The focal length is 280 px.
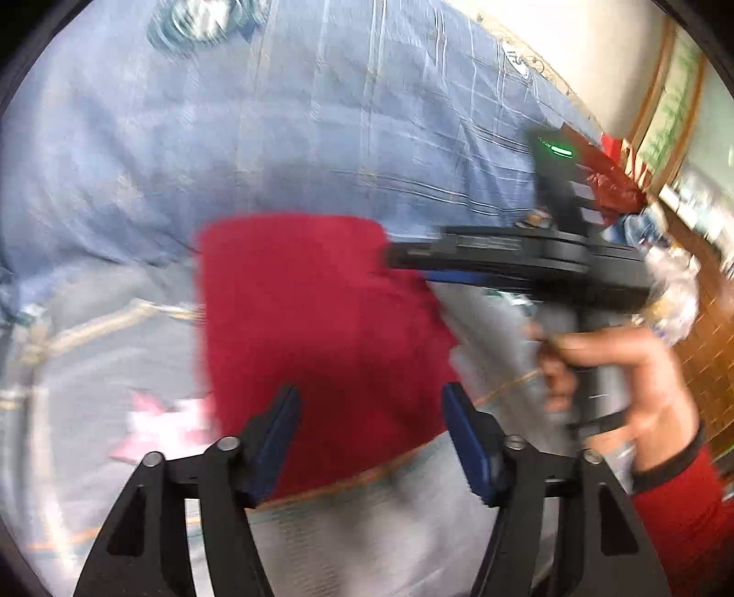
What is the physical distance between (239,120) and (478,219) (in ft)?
1.84

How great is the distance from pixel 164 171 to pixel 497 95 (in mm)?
660

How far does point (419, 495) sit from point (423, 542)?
42 millimetres

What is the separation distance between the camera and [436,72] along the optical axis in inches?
14.84

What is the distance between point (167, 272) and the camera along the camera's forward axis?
1.043 ft

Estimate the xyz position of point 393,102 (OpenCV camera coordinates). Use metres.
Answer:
(0.040, -0.348, 0.387)

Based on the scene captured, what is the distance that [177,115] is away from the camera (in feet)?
0.77

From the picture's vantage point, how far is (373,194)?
471 mm

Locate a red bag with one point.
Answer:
(610, 179)

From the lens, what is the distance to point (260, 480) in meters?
0.07

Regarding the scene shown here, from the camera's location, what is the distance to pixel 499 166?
575 mm

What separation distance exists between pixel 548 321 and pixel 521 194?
2.285 feet

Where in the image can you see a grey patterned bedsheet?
(92,322)

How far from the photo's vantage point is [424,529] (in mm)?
171

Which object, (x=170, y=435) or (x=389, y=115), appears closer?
(x=170, y=435)

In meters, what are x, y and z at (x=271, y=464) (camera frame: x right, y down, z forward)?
(-0.031, 0.049, 0.077)

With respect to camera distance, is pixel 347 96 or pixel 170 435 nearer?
pixel 170 435

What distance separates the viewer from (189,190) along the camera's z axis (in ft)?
1.02

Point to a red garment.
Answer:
[312, 322]

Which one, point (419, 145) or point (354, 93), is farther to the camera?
point (419, 145)
